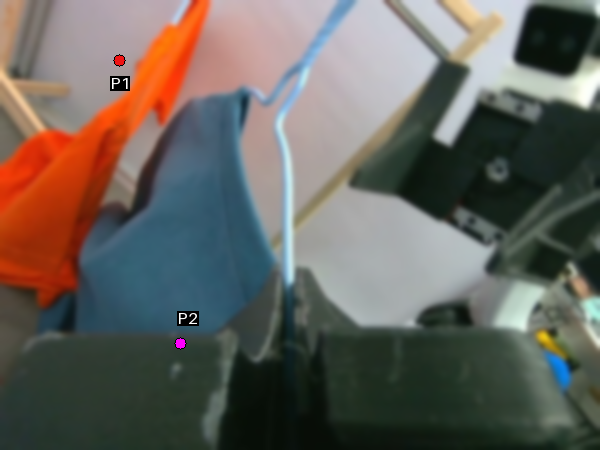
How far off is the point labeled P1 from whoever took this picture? 72.6 centimeters
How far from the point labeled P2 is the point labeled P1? 84.9 centimeters
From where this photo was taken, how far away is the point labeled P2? 3.3 centimeters
